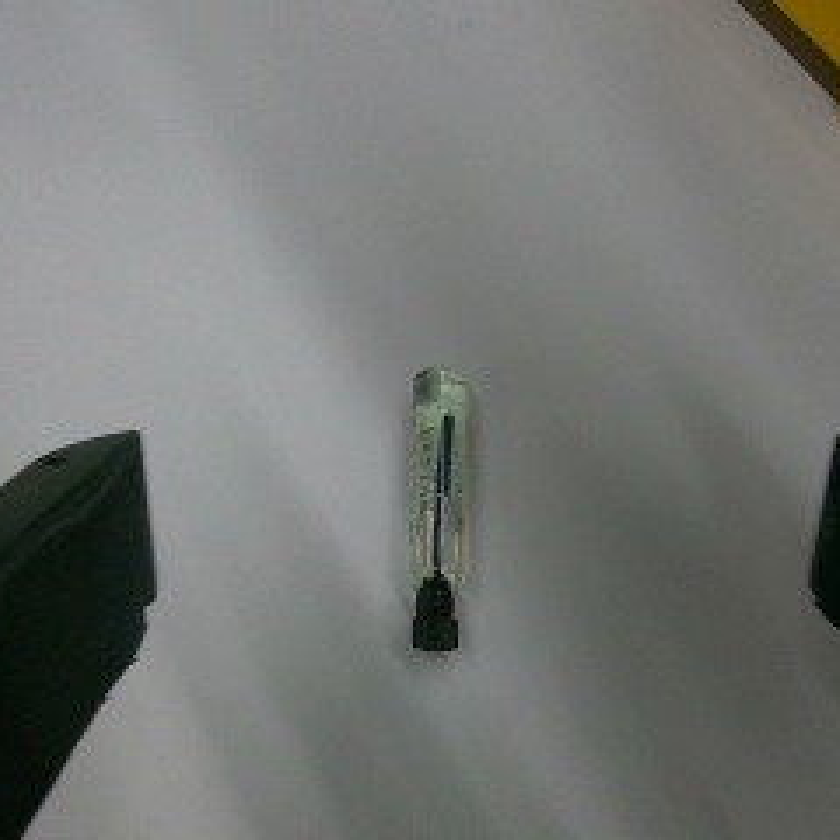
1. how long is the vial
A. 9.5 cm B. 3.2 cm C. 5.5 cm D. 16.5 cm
C.
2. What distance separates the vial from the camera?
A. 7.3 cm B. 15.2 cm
B.
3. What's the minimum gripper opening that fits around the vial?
1.0 cm
